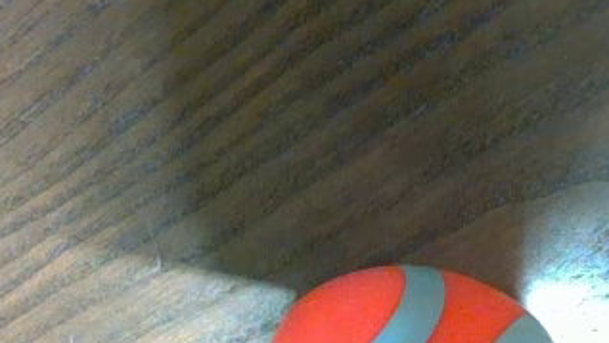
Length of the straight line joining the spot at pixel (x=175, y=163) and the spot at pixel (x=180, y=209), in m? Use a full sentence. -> In the real scene, the spot at pixel (x=175, y=163) and the spot at pixel (x=180, y=209) are separated by 0.009 m, point to point.
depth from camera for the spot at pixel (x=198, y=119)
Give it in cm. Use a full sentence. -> Looking through the camera, the spot at pixel (x=198, y=119) is about 11.2 cm away.
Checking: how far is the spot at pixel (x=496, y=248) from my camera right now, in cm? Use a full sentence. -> The depth of the spot at pixel (x=496, y=248) is 10.7 cm.
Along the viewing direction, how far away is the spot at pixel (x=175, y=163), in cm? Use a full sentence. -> From the viewpoint of this photo, the spot at pixel (x=175, y=163) is 11.5 cm away.
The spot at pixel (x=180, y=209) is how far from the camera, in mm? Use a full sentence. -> The spot at pixel (x=180, y=209) lies at roughly 118 mm from the camera.
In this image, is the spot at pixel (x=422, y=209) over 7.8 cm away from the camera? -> yes
